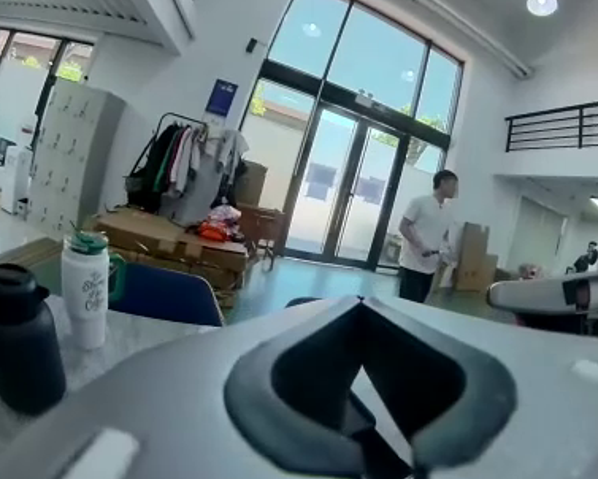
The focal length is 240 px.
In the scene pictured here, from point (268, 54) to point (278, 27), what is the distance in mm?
448

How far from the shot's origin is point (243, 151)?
2610mm

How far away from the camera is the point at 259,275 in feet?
9.13

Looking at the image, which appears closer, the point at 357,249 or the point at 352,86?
the point at 352,86

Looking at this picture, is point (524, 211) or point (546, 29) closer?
point (546, 29)

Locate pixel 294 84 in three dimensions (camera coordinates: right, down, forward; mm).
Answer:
(-150, -2091, 2861)

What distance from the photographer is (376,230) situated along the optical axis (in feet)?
11.99

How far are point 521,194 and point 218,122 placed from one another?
5766mm

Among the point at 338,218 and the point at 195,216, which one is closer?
the point at 195,216

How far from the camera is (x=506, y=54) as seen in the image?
92.50 inches

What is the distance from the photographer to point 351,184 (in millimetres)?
3407

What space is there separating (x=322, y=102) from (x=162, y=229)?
2564 millimetres

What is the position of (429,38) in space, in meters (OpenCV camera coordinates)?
(2.155, -3.448, 2.766)

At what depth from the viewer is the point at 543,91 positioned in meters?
2.24

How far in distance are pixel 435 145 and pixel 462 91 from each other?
1.23 metres

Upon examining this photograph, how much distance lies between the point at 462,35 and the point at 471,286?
472.0 centimetres

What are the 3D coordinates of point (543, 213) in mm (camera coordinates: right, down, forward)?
(5774, -261, 3922)

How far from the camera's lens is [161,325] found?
24.19 inches

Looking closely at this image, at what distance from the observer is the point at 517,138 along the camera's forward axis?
2.93 m

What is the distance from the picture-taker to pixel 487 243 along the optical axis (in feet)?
11.59

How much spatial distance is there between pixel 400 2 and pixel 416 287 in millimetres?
4266
